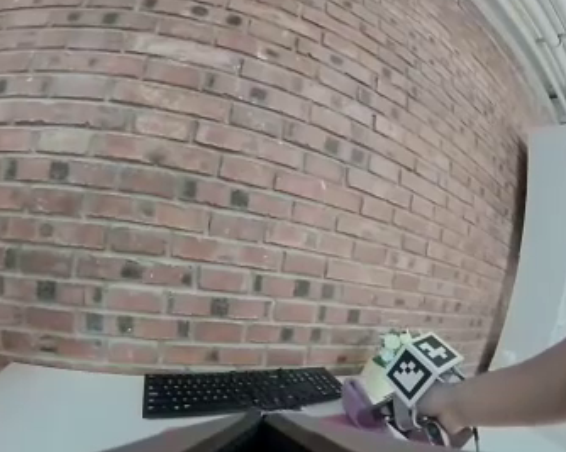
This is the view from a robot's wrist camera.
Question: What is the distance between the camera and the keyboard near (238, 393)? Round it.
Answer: It's 41 centimeters away.

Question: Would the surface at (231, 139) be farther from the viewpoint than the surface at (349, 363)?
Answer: No.

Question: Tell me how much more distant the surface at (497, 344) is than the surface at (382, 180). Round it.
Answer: The surface at (497, 344) is farther by 41 centimeters.

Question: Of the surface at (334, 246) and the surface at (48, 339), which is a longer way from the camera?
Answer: The surface at (334, 246), by depth.

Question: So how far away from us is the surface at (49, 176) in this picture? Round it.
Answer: About 39 centimeters from the camera.

